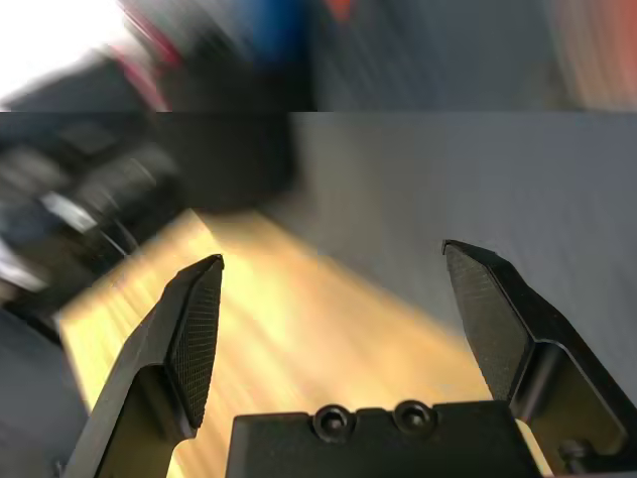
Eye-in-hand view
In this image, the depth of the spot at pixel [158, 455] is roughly 8.2 cm.
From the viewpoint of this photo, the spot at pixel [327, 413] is 6.5 cm away.
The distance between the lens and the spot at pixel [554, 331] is 8.0 cm.
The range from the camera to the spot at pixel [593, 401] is 6.9 cm.
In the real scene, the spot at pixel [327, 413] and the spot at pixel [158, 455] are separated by 4.3 cm, point to point.
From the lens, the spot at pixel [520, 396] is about 8.6 cm away.
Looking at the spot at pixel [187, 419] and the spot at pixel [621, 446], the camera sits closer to the spot at pixel [621, 446].
